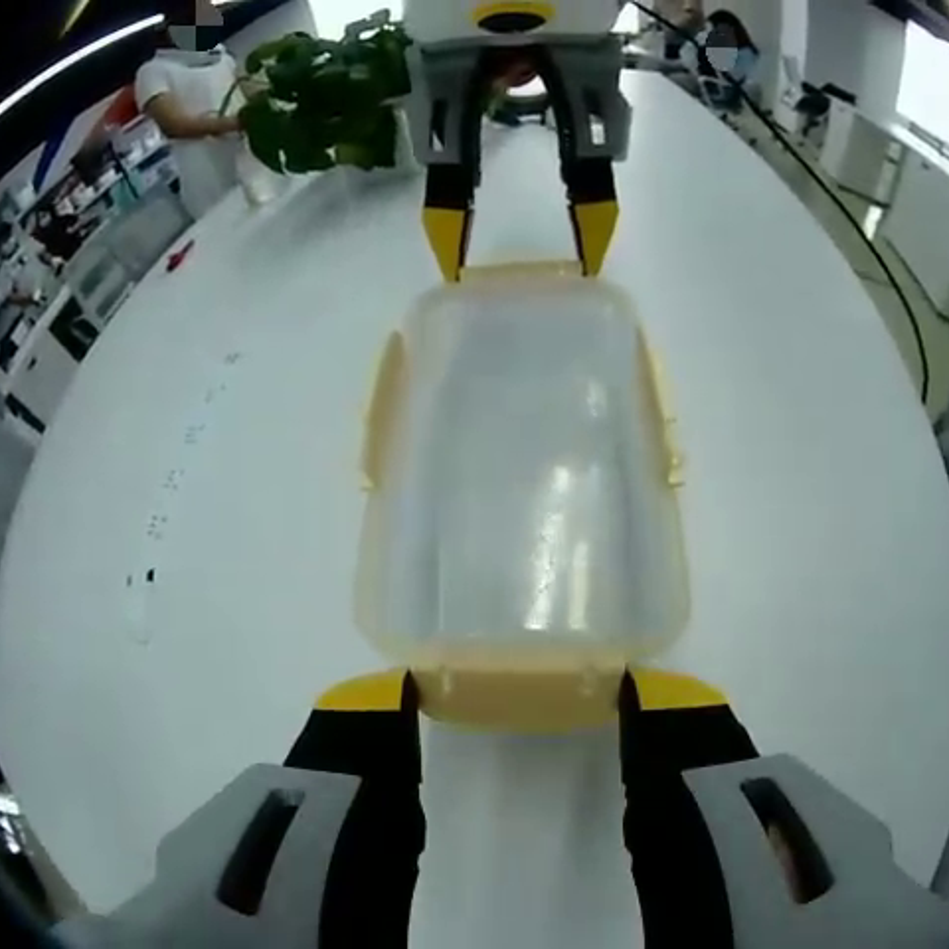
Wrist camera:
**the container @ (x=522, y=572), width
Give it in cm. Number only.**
16.1

